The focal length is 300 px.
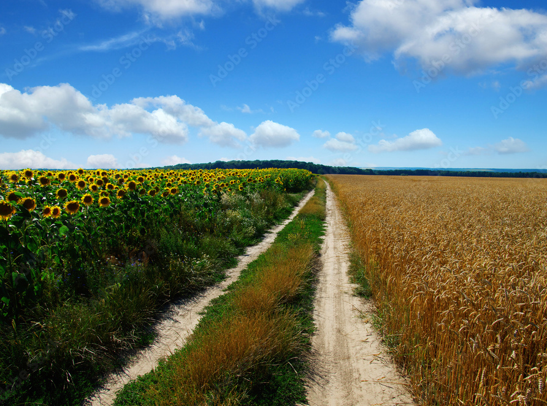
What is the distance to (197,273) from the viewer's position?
22.1ft

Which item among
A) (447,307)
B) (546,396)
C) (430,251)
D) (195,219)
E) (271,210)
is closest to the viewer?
(546,396)

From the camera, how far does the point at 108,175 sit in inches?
408

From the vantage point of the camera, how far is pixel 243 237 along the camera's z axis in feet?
33.5

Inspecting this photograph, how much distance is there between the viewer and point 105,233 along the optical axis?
6.26m

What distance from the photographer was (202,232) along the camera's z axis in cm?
965

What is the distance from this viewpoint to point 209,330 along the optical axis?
4243 millimetres

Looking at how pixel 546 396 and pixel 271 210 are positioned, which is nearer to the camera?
pixel 546 396

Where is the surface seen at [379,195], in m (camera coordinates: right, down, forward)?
(6.79, -0.49, 18.92)

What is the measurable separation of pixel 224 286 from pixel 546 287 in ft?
17.8

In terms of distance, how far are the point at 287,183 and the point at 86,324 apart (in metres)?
24.0

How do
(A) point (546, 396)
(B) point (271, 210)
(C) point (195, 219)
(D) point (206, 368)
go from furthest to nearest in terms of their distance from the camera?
(B) point (271, 210) → (C) point (195, 219) → (D) point (206, 368) → (A) point (546, 396)

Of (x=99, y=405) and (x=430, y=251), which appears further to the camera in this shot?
(x=430, y=251)

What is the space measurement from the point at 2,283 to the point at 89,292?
1876 mm

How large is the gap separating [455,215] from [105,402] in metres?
10.8

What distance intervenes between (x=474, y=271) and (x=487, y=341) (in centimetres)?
148

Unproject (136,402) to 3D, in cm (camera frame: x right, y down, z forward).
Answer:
(-150, 218, 335)

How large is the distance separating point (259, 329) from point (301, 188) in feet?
96.8

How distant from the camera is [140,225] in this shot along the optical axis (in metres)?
7.19

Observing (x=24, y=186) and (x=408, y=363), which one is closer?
(x=408, y=363)

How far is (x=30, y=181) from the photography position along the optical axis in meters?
6.94

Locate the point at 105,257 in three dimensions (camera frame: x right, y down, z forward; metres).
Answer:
(-3.35, 1.08, 6.07)

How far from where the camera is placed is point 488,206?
13518 mm
